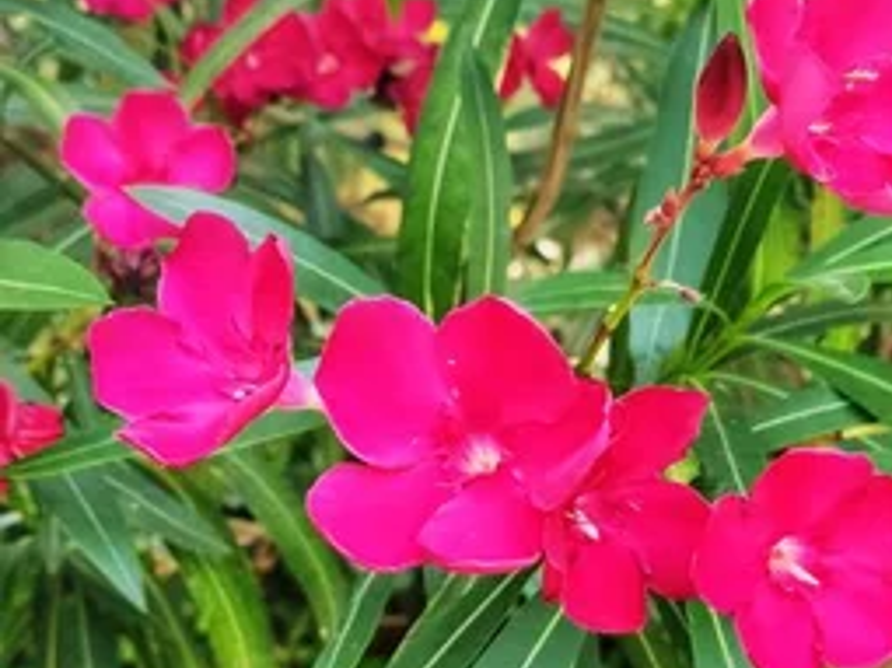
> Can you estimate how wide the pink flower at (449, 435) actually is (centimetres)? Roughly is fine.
5 cm or so.
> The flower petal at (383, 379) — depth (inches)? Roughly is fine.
The camera is 17 in from the flower petal at (383, 379).
